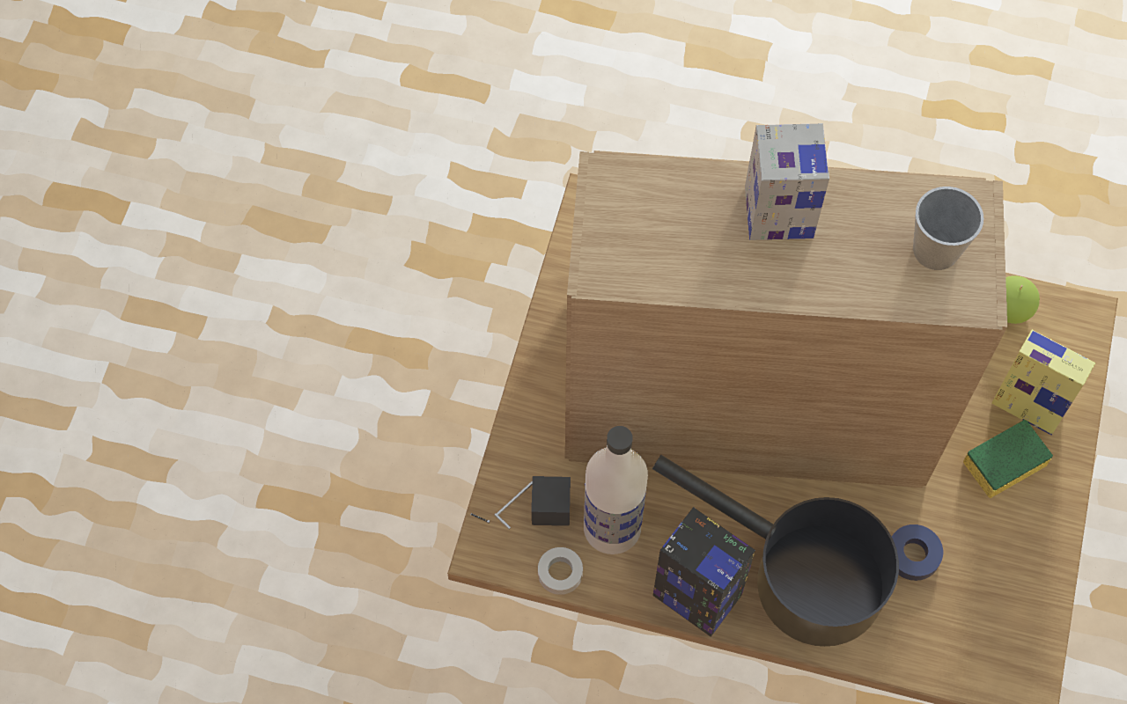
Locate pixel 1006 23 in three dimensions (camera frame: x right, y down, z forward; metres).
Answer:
(0.869, -0.645, 3.500)

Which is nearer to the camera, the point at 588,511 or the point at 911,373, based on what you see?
the point at 911,373

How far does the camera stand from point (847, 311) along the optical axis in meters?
1.96

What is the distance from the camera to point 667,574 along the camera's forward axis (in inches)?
86.72

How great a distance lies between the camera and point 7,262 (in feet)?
10.69

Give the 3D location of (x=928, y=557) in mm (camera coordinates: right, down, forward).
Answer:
(473, 267, 2315)

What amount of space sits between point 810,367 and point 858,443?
23.0 cm

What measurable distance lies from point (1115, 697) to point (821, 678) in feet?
1.57

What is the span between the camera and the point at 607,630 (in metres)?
2.96

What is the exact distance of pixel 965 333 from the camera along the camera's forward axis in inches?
77.38

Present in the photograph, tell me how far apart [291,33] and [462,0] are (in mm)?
341

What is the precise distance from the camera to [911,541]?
92.02 inches

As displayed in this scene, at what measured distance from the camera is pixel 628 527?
2255 mm

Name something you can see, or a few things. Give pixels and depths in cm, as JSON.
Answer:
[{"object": "cup", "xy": [945, 226], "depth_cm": 199.1}]

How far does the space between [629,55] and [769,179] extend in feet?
5.35

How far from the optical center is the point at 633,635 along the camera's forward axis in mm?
2959

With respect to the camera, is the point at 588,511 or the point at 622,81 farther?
the point at 622,81

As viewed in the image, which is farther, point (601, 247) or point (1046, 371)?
point (1046, 371)
